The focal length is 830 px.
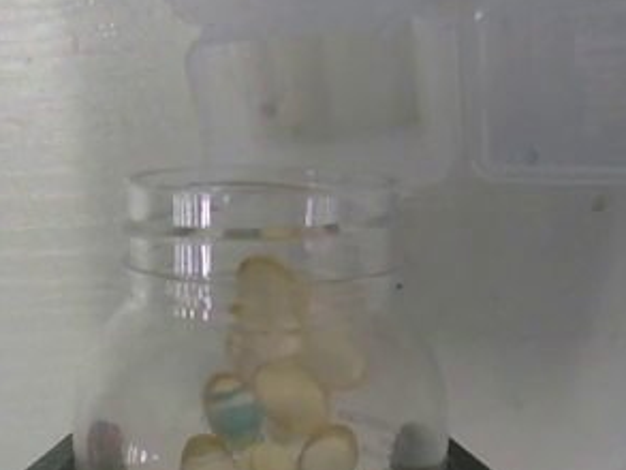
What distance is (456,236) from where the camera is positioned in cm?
16.1

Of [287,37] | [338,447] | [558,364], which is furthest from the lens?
[558,364]

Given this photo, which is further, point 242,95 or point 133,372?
point 242,95

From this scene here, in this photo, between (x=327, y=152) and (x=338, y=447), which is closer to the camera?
(x=338, y=447)

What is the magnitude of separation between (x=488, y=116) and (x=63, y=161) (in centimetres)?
7.9

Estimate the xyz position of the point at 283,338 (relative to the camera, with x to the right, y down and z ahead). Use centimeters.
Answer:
(-0.4, 1.2, 9.9)

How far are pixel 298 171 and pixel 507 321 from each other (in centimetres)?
5.2

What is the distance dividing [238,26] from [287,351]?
69 mm

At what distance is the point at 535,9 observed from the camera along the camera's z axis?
144mm

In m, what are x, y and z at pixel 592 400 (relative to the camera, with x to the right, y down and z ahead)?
(0.059, 0.035, 0.175)

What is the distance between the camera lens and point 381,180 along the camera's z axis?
0.157 meters

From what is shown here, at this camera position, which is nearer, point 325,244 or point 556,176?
point 325,244

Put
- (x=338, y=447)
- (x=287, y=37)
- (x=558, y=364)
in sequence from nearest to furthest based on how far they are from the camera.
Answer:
1. (x=338, y=447)
2. (x=287, y=37)
3. (x=558, y=364)

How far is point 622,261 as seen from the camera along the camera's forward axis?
162 mm

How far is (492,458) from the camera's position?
0.182 m

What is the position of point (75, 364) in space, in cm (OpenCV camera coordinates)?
(-5.2, 2.8, 17.7)

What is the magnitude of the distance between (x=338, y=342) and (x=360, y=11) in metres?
0.067

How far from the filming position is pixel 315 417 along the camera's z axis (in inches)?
3.83

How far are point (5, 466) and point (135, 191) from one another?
0.083 m

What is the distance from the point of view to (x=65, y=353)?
0.578 ft

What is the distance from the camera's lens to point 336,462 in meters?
0.097

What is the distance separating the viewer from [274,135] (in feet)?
0.506

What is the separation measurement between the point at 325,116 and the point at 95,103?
42mm
